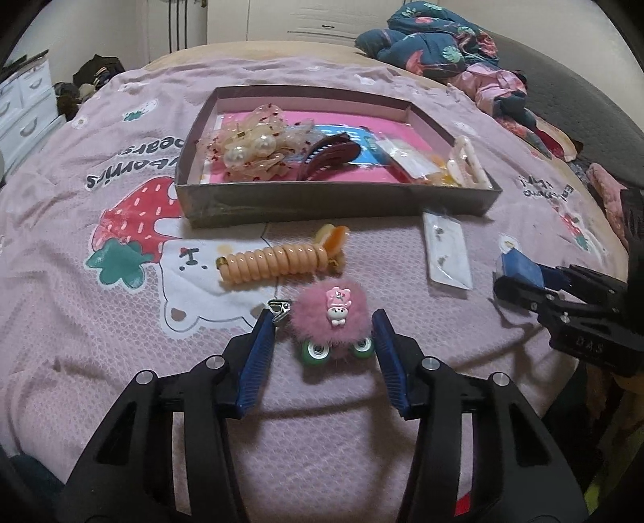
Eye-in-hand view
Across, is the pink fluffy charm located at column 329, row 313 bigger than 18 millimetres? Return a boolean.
true
